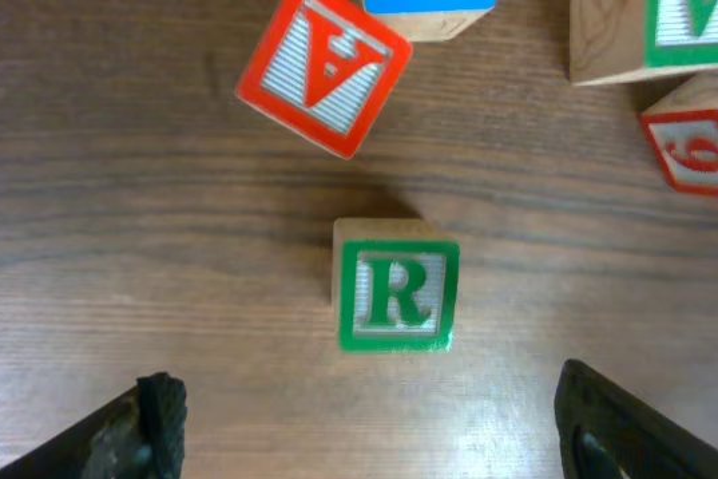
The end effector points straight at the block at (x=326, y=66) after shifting 0.6 cm to the left and 6.5 cm up.
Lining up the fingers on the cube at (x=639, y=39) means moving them 7.2 cm to the right and 7.0 cm up.
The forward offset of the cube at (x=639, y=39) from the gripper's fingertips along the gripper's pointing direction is 4.8 cm.
